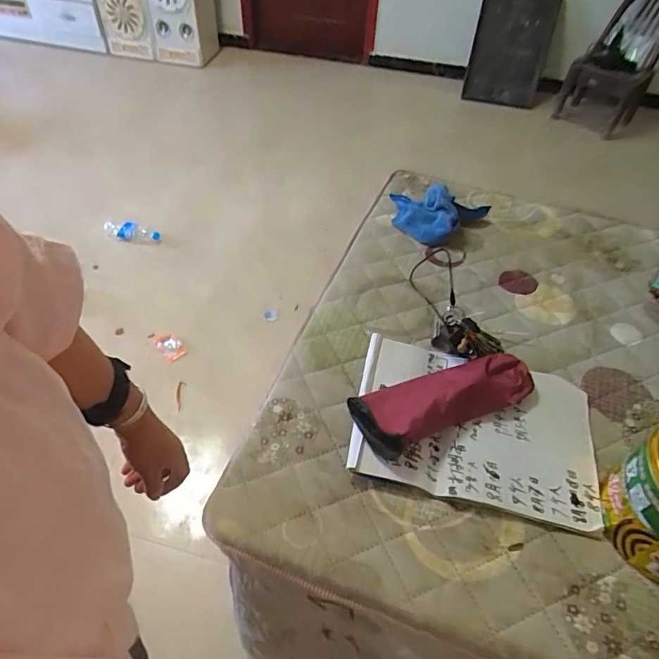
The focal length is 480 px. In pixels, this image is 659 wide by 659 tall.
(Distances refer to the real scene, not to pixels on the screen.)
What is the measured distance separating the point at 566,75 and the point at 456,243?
197.5 centimetres

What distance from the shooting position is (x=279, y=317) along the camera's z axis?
69.91 inches

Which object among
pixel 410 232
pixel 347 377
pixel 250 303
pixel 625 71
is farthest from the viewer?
pixel 625 71

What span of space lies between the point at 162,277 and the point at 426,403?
1.634 metres

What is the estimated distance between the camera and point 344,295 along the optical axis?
777 millimetres

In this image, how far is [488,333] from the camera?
70.8cm

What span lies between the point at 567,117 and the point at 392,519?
255.3 centimetres

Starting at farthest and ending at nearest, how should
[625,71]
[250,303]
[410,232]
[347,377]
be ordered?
[625,71]
[250,303]
[410,232]
[347,377]

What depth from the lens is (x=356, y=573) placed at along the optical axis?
0.502m

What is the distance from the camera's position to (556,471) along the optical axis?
0.567 meters

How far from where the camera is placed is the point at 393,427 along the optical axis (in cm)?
56.4

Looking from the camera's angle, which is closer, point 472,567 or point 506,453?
point 472,567

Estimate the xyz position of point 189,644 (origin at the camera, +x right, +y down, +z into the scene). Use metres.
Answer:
(-0.311, 0.701, 1.067)

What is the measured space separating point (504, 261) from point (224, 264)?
4.502 ft

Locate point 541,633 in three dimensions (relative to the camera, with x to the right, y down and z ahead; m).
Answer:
(0.208, 0.298, 0.471)

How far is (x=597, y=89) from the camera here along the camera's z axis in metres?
2.236

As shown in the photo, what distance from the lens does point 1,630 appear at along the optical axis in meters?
0.173

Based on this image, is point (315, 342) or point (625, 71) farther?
point (625, 71)

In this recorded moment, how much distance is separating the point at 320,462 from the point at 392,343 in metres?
0.206

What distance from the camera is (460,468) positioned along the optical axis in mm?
566

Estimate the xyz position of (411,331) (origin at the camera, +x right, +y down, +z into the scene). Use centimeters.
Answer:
(12.3, 0.3, 71.9)

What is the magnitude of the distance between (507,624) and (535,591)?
46 millimetres

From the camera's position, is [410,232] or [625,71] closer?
[410,232]
